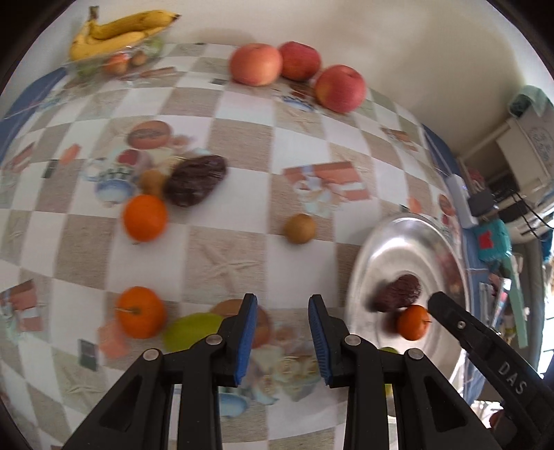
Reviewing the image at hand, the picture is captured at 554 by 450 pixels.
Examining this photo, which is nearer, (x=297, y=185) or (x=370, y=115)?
(x=297, y=185)

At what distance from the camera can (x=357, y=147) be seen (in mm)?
239

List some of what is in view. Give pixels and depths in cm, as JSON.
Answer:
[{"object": "small brown fruit", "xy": [300, 229], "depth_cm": 16.5}, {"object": "steel bowl", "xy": [398, 242], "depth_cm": 21.5}, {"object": "green fruit", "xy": [188, 331], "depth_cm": 10.8}, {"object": "dark date", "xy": [195, 179], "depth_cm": 13.9}]

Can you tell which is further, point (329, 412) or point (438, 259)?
point (438, 259)

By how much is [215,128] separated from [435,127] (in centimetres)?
56.9

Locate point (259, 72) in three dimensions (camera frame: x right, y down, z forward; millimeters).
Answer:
(-26, -214, 201)

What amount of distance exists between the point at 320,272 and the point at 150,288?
140 mm

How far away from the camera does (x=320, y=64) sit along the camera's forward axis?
24.1 cm

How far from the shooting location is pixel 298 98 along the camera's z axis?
24.8cm

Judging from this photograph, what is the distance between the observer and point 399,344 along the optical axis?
18.7cm

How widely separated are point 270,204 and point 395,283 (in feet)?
0.465

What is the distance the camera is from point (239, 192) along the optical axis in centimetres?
17.8

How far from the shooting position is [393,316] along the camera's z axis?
193mm

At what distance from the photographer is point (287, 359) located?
0.151m

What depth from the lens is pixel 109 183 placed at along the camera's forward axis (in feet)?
0.461

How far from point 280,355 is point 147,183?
0.170 m

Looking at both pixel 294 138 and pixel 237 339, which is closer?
pixel 237 339

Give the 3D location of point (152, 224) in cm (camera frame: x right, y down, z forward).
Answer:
(-8.7, -1.3, 12.6)
